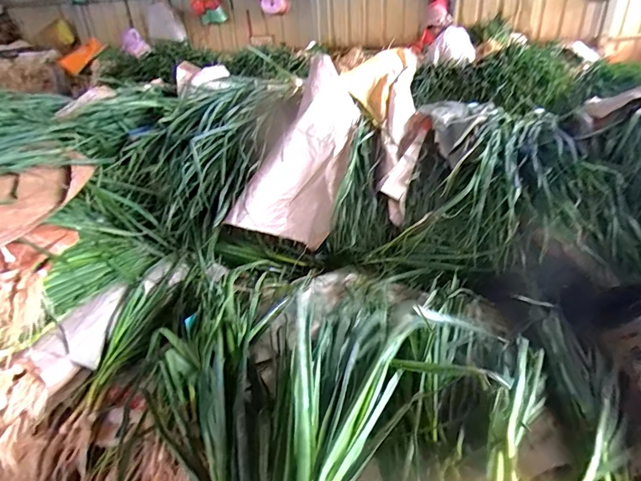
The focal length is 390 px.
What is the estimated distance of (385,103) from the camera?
1189 millimetres

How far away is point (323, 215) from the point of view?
1.070m

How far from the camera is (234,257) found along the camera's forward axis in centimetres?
110.3

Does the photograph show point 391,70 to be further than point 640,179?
Yes

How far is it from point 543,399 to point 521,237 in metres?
0.446

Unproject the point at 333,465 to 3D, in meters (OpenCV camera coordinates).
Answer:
(0.014, 0.219, 0.383)

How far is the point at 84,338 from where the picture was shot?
29.86 inches

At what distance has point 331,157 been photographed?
107.1 cm

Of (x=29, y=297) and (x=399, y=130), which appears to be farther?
(x=399, y=130)

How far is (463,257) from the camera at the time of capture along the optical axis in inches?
36.41

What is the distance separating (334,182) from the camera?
1.059 meters

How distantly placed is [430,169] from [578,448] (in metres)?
0.729

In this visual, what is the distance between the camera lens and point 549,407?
51.4 centimetres

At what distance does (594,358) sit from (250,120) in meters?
0.979

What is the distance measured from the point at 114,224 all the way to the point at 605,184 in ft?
3.814

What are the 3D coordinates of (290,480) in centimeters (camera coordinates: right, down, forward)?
(-2.8, 23.0, 38.1)

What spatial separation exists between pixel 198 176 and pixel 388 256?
54.1 cm

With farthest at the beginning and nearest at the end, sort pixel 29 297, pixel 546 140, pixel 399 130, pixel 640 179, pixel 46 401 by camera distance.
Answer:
pixel 399 130
pixel 546 140
pixel 640 179
pixel 29 297
pixel 46 401

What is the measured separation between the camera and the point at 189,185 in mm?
1070

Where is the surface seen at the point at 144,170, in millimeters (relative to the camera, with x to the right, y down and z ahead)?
(-465, -187, 1086)

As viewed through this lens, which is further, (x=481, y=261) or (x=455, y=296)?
(x=481, y=261)

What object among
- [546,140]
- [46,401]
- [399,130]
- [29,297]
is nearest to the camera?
[46,401]

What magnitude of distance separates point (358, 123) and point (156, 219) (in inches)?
23.80
